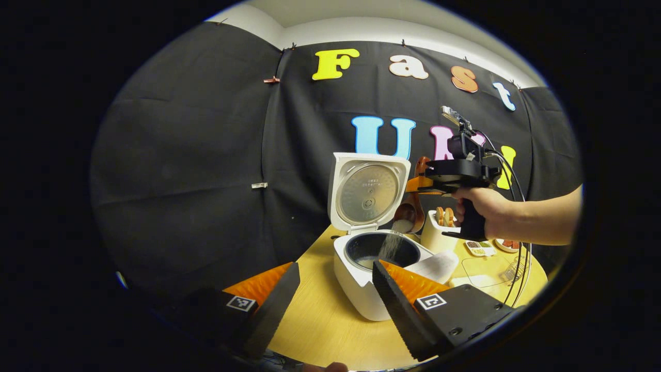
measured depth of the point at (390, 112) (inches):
28.1
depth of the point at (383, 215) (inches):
19.9
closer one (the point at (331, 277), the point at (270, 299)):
point at (270, 299)
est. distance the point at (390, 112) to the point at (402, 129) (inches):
4.6
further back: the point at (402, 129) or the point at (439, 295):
point at (402, 129)
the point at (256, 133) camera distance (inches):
30.3
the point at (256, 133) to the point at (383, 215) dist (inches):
29.8
